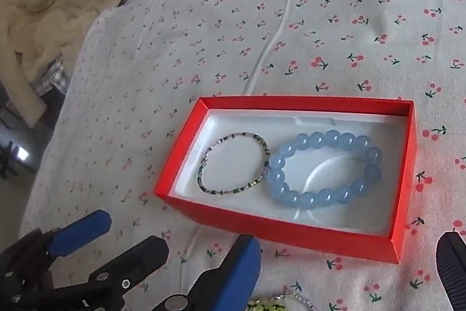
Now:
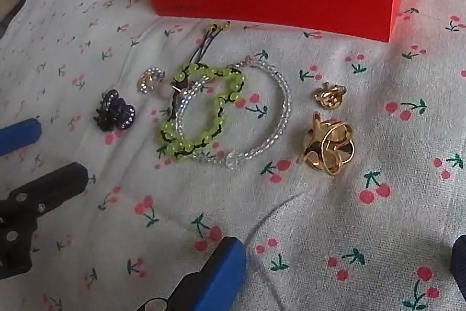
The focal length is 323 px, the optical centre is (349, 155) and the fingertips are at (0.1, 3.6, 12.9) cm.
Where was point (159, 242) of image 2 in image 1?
out of view
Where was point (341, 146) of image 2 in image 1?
out of view
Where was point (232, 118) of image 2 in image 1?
out of view
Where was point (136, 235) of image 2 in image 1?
out of view
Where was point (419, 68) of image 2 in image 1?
[423, 297]
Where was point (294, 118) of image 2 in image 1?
out of view
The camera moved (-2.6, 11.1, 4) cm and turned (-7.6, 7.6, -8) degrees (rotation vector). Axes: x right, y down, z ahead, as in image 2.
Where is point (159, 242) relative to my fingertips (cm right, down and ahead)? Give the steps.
Match in image 1: out of view, so can't triangulate
Estimated depth ≈ 12.2 cm
Right of the camera ≈ -8.5 cm
Down from the camera ≈ 3.9 cm
From the fingertips = (right, down, depth) − fingertips = (-8.5, 3.9, 12.2) − (0.1, 3.6, 12.9) = (-8.6, 0.3, -0.7) cm
Between the fingers? no
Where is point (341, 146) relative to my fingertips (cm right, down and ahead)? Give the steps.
Match in image 1: out of view, so can't triangulate
Estimated depth ≈ 14.1 cm
Right of the camera = (x − centre x) × depth ÷ focal length = (341 − 349) × 14.1 ÷ 323 = -0.3 cm
Down from the camera = (y − centre y) × depth ÷ focal length = (146 − 155) × 14.1 ÷ 323 = -0.4 cm
From the fingertips = (right, down, depth) − fingertips = (-0.3, -0.4, 14.1) − (0.1, 3.6, 12.9) = (-0.4, -4.0, 1.2) cm
Between the fingers? no
